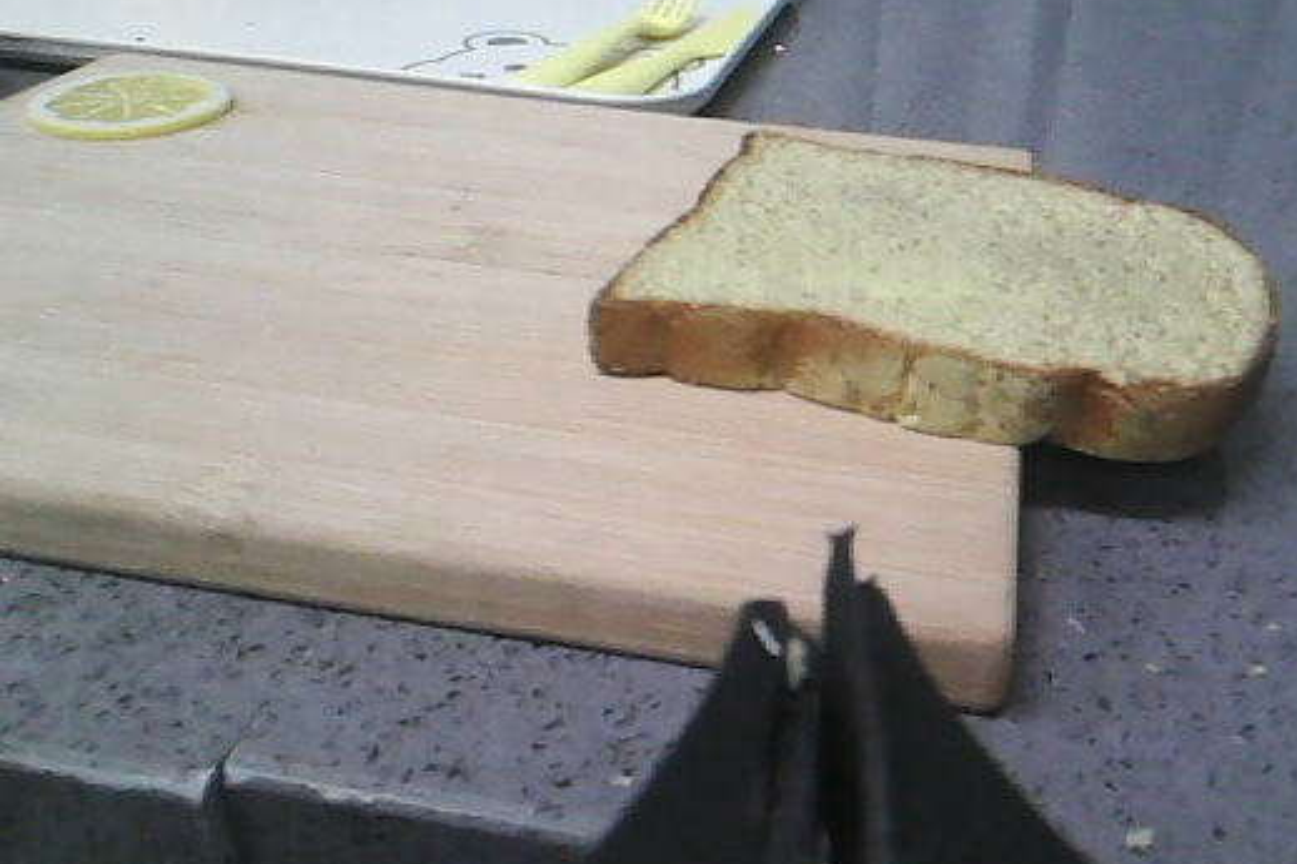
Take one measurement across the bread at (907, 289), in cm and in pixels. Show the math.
Real size ≈ 14.0 cm
Opposite edges: (651, 241), (1271, 357)
Apparent size = √((1271 - 651)² + (357 - 241)²) = 631 px
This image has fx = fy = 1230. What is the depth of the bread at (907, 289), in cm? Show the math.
Distance from the camera = focal length · real size / apparent size = 1230 · 14.0 / 631 = 27.3 cm
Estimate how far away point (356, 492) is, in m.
0.23
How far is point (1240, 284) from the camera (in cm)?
29.2
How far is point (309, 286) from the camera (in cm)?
29.9
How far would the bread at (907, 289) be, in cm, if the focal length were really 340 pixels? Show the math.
Distance from the camera = focal length · real size / apparent size = 340 · 14.0 / 631 = 7.5 cm
